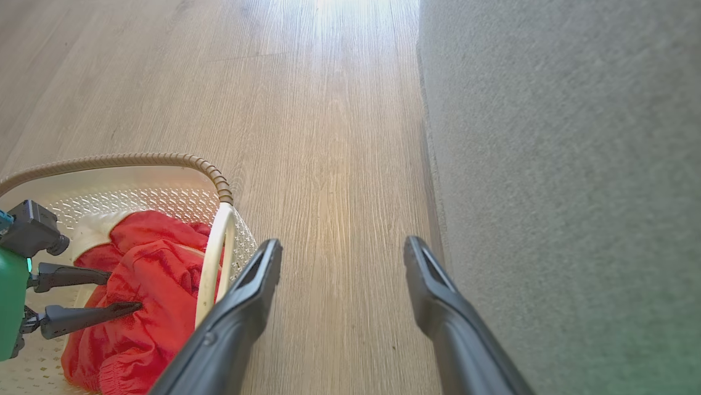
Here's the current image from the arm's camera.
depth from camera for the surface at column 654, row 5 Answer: Measured from the camera, the surface at column 654, row 5 is 7.2 cm away.
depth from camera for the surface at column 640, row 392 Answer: Measured from the camera, the surface at column 640, row 392 is 6.9 cm away.
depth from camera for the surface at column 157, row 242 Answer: Measured from the camera, the surface at column 157, row 242 is 30.8 cm away.
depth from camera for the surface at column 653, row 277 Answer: Measured from the camera, the surface at column 653, row 277 is 6.8 cm away.
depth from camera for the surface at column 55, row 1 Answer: Measured from the camera, the surface at column 55, row 1 is 78.3 cm away.
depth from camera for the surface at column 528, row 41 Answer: Measured from the camera, the surface at column 528, row 41 is 12.0 cm away.
